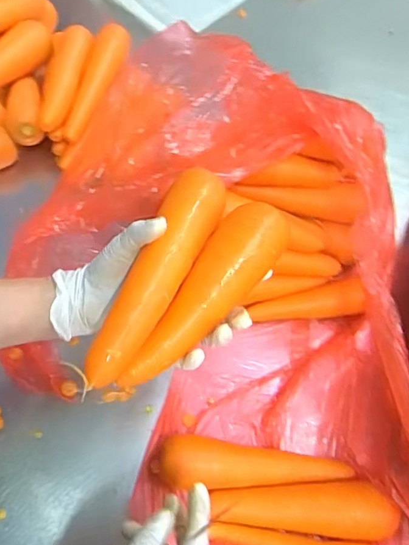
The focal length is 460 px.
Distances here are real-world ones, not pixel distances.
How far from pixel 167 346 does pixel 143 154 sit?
18.8 cm

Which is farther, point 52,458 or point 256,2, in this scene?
point 256,2

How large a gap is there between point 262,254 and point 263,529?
261 mm

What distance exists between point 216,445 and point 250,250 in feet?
0.69

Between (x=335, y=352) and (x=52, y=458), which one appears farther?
(x=335, y=352)

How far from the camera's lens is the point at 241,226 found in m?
0.35

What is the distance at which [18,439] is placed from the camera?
434 millimetres

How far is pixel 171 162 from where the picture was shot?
43.1 cm

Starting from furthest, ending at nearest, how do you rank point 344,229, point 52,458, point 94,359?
point 344,229 → point 52,458 → point 94,359

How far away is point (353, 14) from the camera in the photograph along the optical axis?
0.84 metres

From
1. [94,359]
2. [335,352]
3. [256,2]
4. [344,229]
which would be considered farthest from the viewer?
[256,2]

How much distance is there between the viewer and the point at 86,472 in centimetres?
42.7

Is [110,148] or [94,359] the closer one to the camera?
[94,359]

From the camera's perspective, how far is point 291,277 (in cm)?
53.3

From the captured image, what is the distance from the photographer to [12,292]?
355mm

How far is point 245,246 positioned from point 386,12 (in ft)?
2.25

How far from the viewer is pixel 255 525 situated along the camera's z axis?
16.11 inches

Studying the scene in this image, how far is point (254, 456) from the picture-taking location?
433 mm

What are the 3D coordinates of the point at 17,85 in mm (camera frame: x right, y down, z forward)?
(-255, -243, 617)

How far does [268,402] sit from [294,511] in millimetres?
115

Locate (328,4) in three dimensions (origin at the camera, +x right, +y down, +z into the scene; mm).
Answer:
(200, -440, 853)

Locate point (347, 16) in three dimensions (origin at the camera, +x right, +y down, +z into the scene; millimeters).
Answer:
(227, -414, 841)

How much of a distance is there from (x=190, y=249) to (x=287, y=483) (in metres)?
0.25
